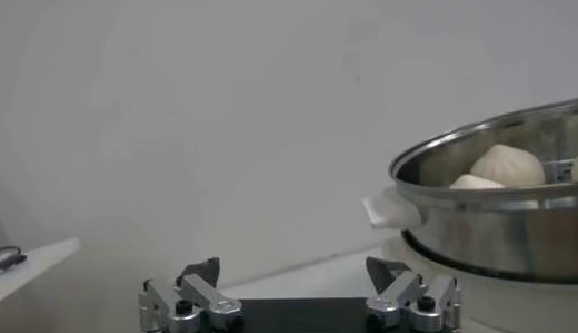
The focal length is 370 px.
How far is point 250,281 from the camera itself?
731 millimetres

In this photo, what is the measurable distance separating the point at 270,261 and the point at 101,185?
0.368 meters

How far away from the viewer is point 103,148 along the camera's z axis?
27.23 inches

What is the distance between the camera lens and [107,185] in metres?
0.704

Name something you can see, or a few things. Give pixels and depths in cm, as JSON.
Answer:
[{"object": "steamer", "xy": [516, 232], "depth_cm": 26.1}]

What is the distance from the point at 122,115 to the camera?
0.682 meters

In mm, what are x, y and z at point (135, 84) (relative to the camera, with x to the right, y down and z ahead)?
(-288, -153, 673)

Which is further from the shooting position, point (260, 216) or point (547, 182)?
point (260, 216)

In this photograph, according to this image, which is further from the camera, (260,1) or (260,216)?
(260,216)

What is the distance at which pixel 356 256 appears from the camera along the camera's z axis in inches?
27.77

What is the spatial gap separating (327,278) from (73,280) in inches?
20.82

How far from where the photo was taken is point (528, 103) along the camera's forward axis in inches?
27.33

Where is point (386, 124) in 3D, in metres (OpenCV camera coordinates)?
(0.181, -0.079, 0.695)

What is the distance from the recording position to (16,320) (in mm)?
752

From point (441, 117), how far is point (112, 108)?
24.36 inches

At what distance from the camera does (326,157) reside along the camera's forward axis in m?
0.703

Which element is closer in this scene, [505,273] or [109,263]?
[505,273]

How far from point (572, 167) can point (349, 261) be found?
15.70 inches
